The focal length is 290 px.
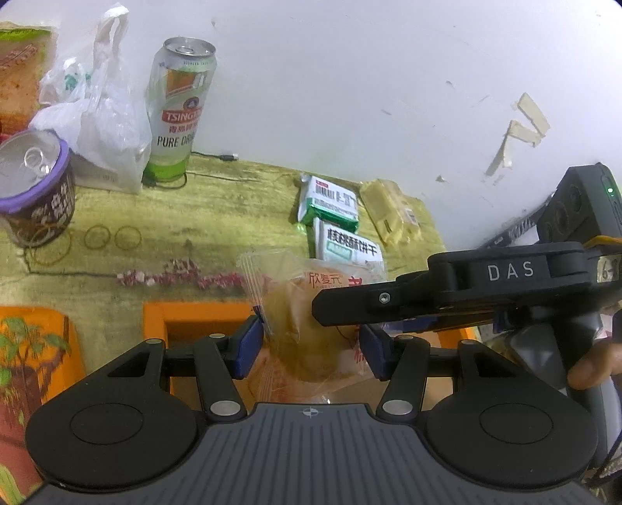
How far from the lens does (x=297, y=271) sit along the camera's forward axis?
0.487 feet

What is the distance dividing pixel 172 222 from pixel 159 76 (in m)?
0.157

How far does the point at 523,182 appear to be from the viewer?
603 millimetres

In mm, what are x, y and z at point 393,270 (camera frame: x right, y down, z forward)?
(120, 22, 419)

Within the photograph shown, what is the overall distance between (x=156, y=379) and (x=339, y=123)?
0.382m

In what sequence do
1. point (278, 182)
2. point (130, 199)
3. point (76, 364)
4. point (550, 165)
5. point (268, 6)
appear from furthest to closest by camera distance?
point (550, 165) → point (278, 182) → point (130, 199) → point (268, 6) → point (76, 364)

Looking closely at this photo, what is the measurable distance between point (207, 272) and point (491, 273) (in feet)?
0.863

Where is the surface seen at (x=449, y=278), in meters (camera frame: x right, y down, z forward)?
(0.041, 0.007, 0.080)

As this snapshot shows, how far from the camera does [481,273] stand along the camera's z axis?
0.077m

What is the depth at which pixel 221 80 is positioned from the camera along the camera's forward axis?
274mm

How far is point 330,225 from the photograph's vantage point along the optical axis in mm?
357

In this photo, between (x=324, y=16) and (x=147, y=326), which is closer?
(x=147, y=326)

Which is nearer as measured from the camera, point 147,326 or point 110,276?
point 147,326

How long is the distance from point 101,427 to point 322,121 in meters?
0.393

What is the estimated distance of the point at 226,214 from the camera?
33.3 cm

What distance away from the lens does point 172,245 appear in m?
0.280

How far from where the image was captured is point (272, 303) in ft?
0.462

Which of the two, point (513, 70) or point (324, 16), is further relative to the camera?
point (513, 70)

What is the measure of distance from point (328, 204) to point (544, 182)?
712mm

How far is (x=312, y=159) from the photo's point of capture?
0.422 m

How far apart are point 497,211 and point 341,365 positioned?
31.16 inches

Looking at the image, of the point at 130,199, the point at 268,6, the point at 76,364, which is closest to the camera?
the point at 76,364

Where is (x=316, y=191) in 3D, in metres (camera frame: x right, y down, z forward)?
(0.007, -0.083, 0.376)
